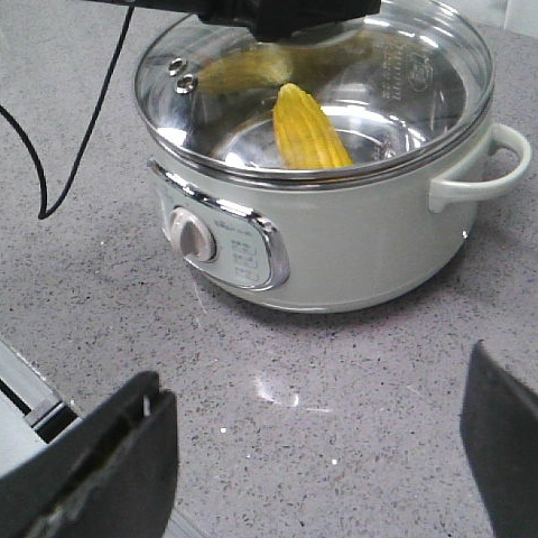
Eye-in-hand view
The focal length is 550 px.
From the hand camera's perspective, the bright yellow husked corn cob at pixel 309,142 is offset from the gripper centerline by 0.007 metres up.
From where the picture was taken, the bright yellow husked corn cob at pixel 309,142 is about 0.405 metres away.
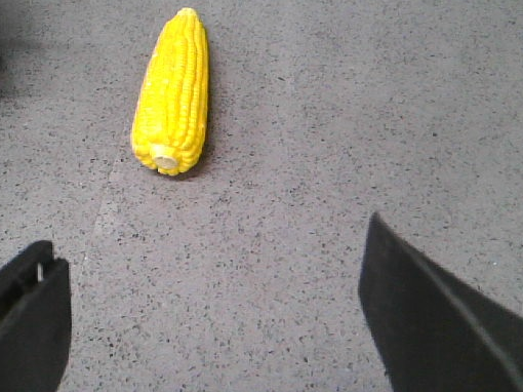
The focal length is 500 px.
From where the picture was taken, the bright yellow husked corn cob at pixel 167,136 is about 0.336 metres away.
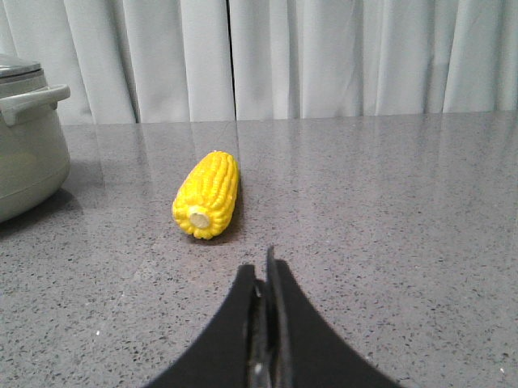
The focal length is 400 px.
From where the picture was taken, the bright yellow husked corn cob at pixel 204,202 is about 0.327 metres away.
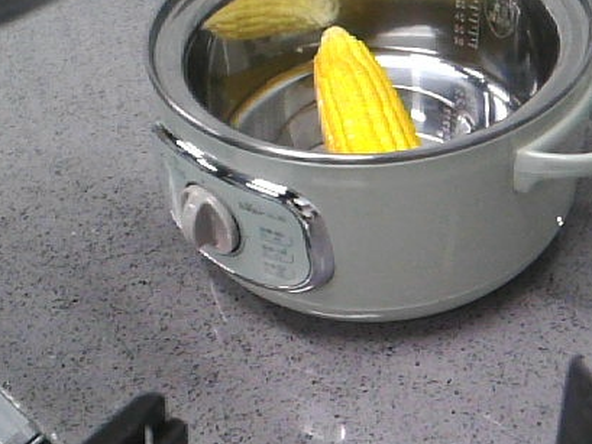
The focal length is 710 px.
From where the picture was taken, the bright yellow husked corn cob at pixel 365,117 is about 0.398 metres away.
